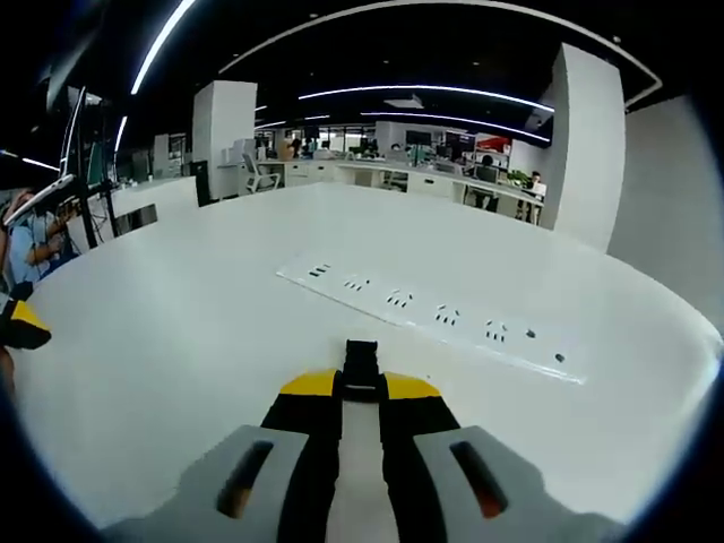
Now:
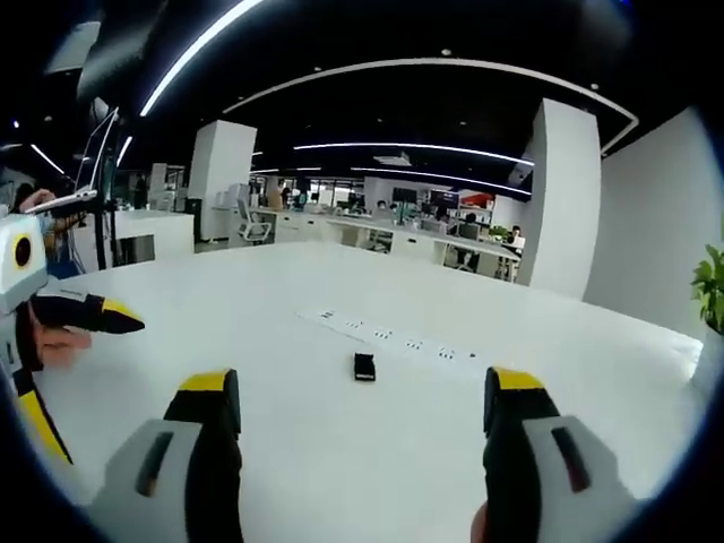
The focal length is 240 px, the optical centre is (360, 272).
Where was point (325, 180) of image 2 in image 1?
[334, 127]
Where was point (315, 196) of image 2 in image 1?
[325, 143]
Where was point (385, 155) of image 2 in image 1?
[395, 98]
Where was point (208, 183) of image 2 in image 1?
[212, 144]
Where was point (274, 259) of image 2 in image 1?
[266, 207]
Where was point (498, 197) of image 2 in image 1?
[515, 142]
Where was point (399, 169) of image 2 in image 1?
[412, 111]
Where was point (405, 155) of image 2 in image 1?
[416, 98]
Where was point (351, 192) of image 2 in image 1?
[362, 138]
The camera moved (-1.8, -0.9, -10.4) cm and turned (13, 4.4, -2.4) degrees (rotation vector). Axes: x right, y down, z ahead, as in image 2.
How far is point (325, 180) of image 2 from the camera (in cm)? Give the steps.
In image 1: (334, 127)
Lens distortion: too large to triangulate
Estimated depth ≈ 487.9 cm
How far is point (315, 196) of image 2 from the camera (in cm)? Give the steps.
In image 1: (325, 143)
Lens distortion: too large to triangulate
Estimated depth ≈ 482.3 cm
